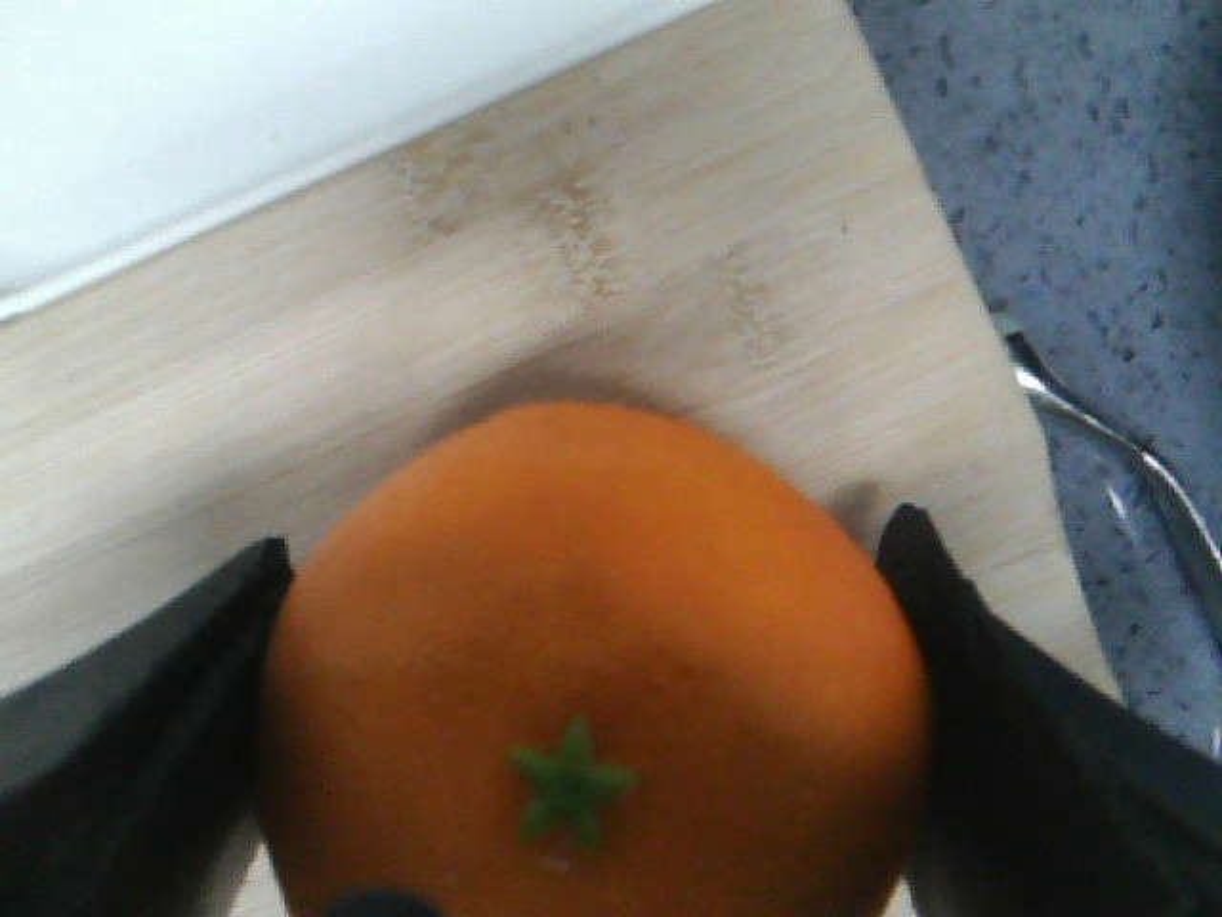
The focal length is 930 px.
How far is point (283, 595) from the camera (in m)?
0.103
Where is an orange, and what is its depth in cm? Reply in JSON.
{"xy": [596, 564], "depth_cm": 8.6}
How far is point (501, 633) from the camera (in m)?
0.083
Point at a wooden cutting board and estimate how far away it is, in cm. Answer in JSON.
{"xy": [694, 228], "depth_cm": 14.2}
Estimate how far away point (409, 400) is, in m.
0.142
